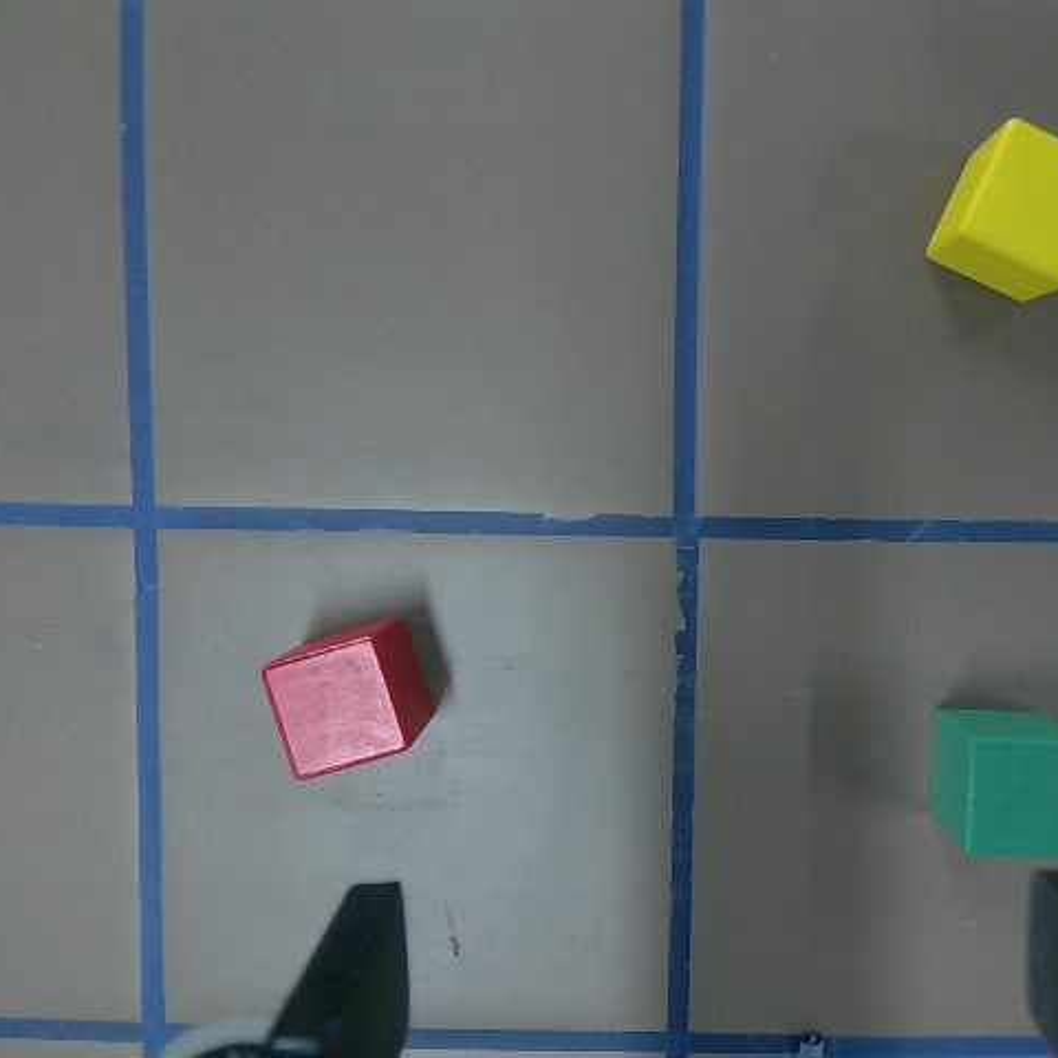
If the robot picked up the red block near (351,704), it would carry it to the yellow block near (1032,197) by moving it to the right in the frame.
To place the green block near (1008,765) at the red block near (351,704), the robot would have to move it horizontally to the left in the image.
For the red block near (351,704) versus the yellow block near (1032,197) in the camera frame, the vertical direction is down.
